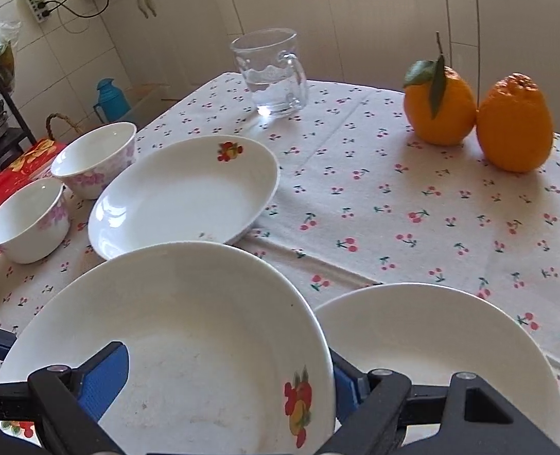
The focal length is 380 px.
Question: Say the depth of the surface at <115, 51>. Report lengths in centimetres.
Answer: about 171.7 centimetres

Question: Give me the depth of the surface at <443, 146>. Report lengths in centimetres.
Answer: about 36.6 centimetres

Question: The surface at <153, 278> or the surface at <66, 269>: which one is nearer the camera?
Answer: the surface at <153, 278>

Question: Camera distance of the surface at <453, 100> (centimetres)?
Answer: about 31.9 centimetres

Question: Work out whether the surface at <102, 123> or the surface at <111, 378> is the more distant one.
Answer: the surface at <102, 123>

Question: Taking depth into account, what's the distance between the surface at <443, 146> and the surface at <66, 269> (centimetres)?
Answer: about 40.1 centimetres

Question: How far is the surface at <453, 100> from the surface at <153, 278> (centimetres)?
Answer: about 30.5 centimetres

